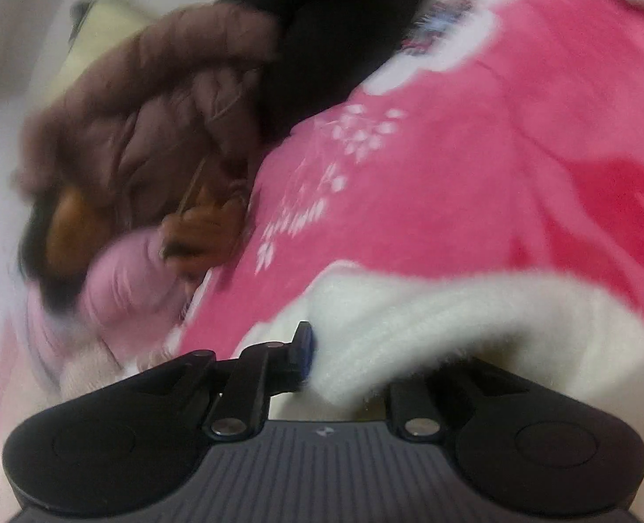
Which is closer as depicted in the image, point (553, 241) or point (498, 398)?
point (498, 398)

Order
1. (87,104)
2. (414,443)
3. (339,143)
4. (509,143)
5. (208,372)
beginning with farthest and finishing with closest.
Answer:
(87,104) > (339,143) > (509,143) > (208,372) > (414,443)

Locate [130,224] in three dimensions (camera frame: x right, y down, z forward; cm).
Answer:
(-33.7, -6.4, 50.7)

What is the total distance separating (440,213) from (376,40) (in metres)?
0.28

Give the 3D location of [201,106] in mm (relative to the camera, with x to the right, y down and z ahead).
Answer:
(-195, -249, 462)

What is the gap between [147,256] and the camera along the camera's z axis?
0.50 meters

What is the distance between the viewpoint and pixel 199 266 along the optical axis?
34.7 cm

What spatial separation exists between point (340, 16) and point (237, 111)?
0.722ft

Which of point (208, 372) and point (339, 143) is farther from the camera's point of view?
point (339, 143)

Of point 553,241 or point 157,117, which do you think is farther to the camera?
point 157,117

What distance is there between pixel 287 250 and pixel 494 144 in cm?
20.4

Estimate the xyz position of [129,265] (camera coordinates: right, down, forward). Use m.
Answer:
(-0.321, 0.008, 0.480)

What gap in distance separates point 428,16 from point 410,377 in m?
0.46

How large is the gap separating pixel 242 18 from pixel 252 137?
0.20 m

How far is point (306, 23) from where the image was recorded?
35.9cm

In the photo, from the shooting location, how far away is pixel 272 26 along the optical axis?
378 mm

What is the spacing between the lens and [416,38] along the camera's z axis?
12.71 inches

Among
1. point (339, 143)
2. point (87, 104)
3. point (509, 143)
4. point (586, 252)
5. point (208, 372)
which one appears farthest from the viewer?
point (87, 104)

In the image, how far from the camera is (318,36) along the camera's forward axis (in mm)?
358

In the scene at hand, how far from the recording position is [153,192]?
1.599 ft

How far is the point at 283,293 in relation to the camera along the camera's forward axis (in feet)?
0.91

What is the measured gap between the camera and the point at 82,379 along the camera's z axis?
527 mm

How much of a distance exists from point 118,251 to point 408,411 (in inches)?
22.28
